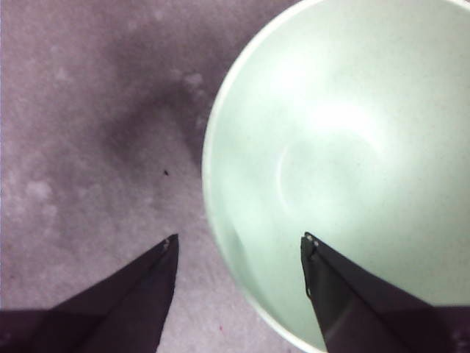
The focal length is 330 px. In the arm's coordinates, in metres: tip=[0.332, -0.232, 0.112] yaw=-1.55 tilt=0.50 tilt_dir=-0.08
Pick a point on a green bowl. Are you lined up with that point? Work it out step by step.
Green bowl: at (338, 134)
Where the gripper would land: (238, 241)
Error right in the image ≈ 0.068 m
Error up in the image ≈ 0.066 m
Image right, in the arm's axes = (cos(yaw), sin(yaw)) = (cos(-1.55), sin(-1.55)) = (0.021, -1.000)
Image up, in the arm's axes = (-sin(yaw), cos(yaw)) = (1.000, 0.021)
Move = error right × image right + error up × image up = 0.068 × (0.021, -1.000) + 0.066 × (1.000, 0.021) = (0.067, -0.067) m
New position = tip + move = (0.332, -0.232) + (0.067, -0.067) = (0.399, -0.299) m
Length of the move = √(0.067² + (-0.067)²) = 0.095 m
Lined up (within 0.02 m)? 0.095 ≥ 0.02, so no
